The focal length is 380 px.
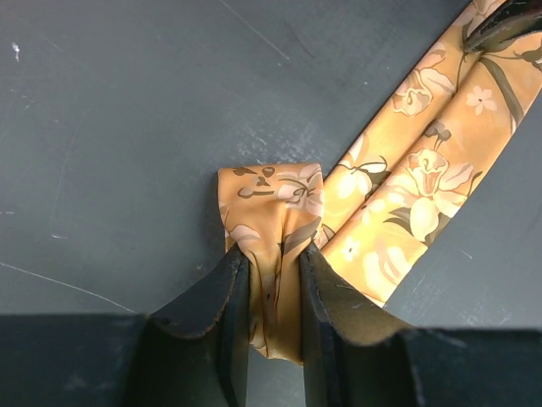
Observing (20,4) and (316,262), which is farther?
(20,4)

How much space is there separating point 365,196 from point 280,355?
0.257 feet

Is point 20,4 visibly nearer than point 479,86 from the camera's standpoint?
Yes

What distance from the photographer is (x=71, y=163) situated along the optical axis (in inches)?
5.56

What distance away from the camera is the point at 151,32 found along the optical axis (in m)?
0.152

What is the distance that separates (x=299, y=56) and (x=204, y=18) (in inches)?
1.70

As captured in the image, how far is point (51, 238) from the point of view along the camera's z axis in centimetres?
13.8

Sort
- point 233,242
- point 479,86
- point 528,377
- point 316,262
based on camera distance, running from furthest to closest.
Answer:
point 479,86
point 233,242
point 316,262
point 528,377

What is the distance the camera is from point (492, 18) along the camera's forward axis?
164mm

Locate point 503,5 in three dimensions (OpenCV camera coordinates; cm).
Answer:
(9.6, -8.2, 15.6)

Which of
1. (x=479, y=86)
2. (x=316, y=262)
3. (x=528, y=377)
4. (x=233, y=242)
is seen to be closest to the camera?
(x=528, y=377)

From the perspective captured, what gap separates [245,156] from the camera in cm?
15.8

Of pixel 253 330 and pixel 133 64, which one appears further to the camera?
pixel 133 64

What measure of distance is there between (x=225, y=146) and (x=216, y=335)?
0.098 metres

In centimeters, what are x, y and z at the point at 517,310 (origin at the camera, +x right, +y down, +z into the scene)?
(12.1, 5.2, 18.6)

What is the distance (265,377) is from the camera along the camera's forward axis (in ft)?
0.502

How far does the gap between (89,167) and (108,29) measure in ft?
0.181

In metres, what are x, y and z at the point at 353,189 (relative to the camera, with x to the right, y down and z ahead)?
(0.036, -0.006, 0.168)

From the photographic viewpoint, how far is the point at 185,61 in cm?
15.5

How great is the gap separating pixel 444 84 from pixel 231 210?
126 millimetres

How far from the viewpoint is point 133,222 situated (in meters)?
0.145

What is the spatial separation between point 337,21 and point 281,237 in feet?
0.354

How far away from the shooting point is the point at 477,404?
30 mm
